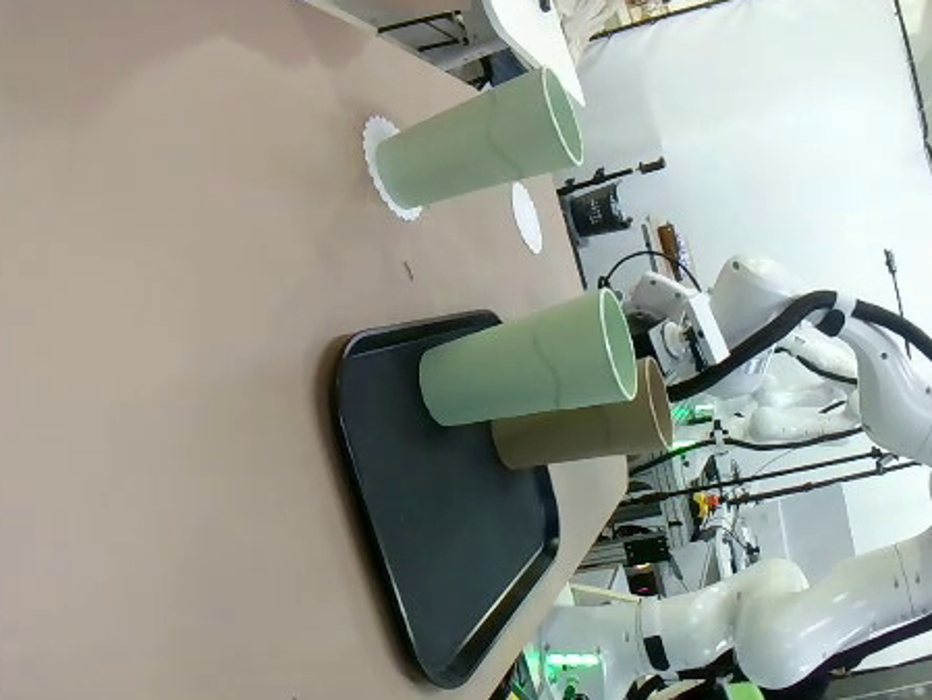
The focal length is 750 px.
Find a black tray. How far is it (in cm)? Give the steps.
Pixel: (461, 530)
Opposite edges: (399, 326), (499, 634)
Size in pixels = √((499 − 399)² + (634 − 326)²) = 324 px
True size ≈ 26.5 cm
Distance from the camera = focal length × true size / size in pixels = 750 × 26.5 / 324 = 61.3 cm
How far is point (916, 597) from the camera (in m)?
0.861
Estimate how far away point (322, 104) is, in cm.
52.6
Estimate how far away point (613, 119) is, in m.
3.269
